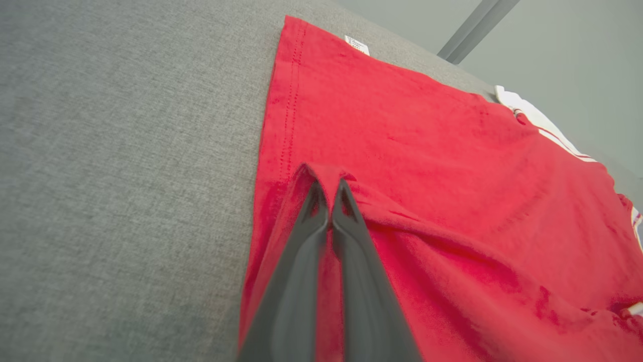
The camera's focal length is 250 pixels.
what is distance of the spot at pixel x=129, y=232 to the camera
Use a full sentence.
The z-distance from the camera to the spot at pixel x=129, y=232 is 9.7 centimeters.
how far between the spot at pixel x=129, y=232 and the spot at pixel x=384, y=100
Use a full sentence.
The vector from the spot at pixel x=129, y=232 to the spot at pixel x=384, y=100 has a length of 18.2 centimeters.
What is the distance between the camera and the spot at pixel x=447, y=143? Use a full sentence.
From the viewpoint of this photo, the spot at pixel x=447, y=143 is 20.1 centimeters away.
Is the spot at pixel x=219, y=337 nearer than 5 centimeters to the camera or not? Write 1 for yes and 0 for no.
0
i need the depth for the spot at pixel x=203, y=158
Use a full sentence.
From the lens, the spot at pixel x=203, y=158 is about 12.1 centimeters away.
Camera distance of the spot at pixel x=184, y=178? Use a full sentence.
In this image, the depth of the spot at pixel x=184, y=178 is roughly 11.3 centimeters.
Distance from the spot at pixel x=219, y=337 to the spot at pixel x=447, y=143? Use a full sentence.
Going straight from the spot at pixel x=447, y=143 to the spot at pixel x=219, y=337 covers 20.0 centimeters.
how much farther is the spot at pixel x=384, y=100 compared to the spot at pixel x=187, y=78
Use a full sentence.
From the camera, the spot at pixel x=384, y=100 is more distant than the spot at pixel x=187, y=78 by 5.7 centimeters.
